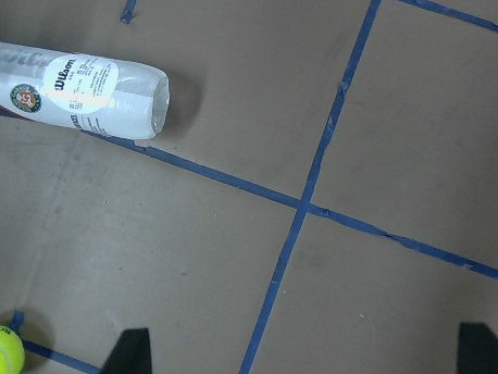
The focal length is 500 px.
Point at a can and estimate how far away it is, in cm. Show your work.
Location: (54, 97)
Endpoints: (35, 121), (46, 49)
Span in pixels = √((46 − 35)² + (121 − 49)²) = 73 px
True span ≈ 6.9 cm
Distance from the camera = focal length × true span ÷ span in pixels = 500 × 6.9 ÷ 73 = 47.3 cm
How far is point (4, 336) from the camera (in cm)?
49.9
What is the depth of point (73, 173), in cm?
53.6
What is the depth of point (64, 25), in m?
0.538
